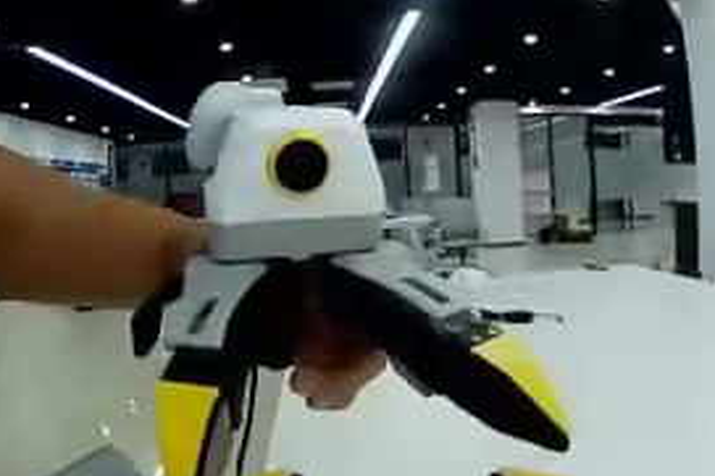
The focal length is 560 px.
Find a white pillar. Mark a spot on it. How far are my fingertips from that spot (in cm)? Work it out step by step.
Where the fingertips would meet: pixel (445, 460), depth ≈ 12.8 cm
White pillar: pixel (498, 174), depth ≈ 556.6 cm
Forward = object depth - fingertip depth = 556.6 - 12.8 = 543.8 cm
Right of the fingertips ≈ 99.6 cm
Down from the fingertips ≈ -66.4 cm
Distance = √(forward² + right² + down²) = √(543.8² + 99.6² + (-66.4)²) = 556.8 cm
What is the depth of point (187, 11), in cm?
407.1
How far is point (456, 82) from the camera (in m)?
5.595
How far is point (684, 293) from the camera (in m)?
1.361
